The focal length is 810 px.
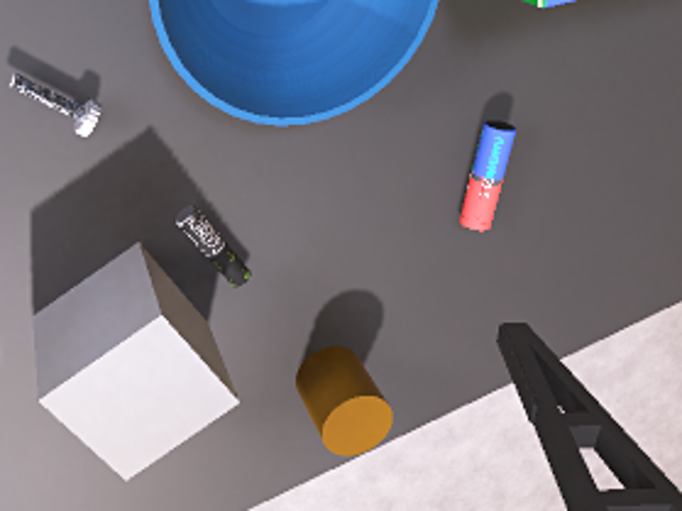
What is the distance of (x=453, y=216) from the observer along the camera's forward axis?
1.317 feet

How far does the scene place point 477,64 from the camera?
364 millimetres

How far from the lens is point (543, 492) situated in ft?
6.847

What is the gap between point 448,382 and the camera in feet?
1.498

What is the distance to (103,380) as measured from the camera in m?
0.306

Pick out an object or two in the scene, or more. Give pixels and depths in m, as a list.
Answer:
- cylinder (343, 402): 0.382 m
- cube (130, 363): 0.306 m
- bolt (59, 103): 0.294 m
- battery (213, 245): 0.348 m

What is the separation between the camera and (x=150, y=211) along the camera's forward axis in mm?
341
